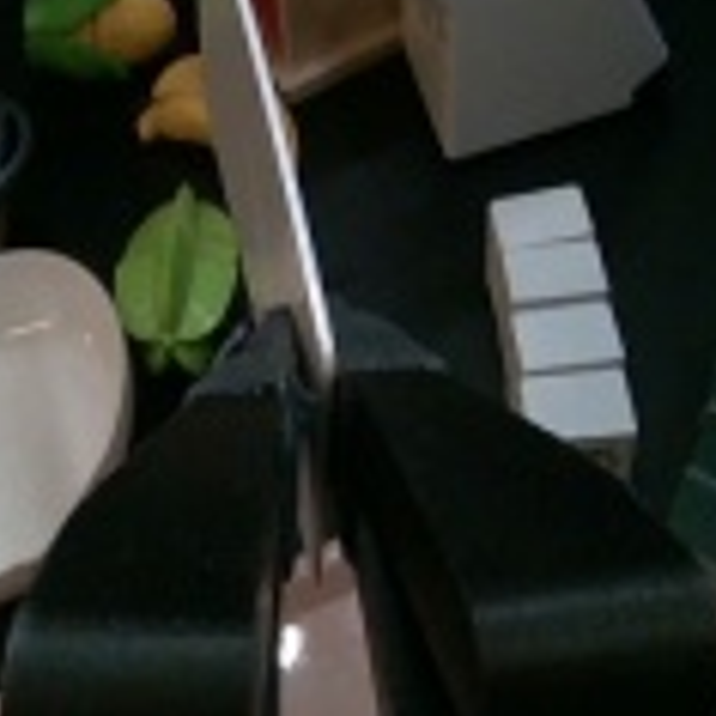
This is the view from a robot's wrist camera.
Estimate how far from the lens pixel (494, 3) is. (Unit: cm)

40 cm

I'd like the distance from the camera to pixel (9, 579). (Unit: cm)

33 cm

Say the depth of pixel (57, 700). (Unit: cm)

7 cm

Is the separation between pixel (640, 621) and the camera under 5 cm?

No

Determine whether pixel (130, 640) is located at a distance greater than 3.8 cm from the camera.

Yes

